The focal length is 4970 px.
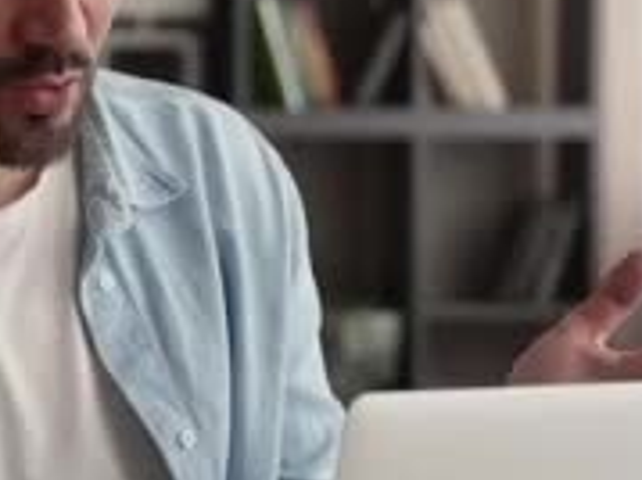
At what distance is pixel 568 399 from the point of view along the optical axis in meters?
2.46

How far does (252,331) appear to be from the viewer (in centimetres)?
342

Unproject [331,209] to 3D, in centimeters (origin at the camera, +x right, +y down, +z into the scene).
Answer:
(2, -6, 997)

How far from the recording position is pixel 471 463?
2417mm

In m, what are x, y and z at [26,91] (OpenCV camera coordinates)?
(-0.18, -0.09, 3.08)

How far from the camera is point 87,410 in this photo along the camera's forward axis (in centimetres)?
324

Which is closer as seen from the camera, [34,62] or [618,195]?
[34,62]

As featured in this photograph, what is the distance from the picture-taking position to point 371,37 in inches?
388

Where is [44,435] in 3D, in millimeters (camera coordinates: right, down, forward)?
(-179, 127, 3217)

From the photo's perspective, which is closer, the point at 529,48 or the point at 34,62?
the point at 34,62

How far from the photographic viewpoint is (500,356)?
10.1m

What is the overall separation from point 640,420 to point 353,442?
0.63 ft

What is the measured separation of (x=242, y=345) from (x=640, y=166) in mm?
6371

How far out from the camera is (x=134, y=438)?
324 centimetres

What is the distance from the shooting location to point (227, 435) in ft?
10.9

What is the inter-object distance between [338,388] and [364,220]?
1.98ft

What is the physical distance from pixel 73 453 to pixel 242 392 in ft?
0.62

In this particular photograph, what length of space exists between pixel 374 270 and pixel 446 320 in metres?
0.20

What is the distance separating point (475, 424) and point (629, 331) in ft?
23.2

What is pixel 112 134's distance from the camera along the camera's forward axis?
339cm
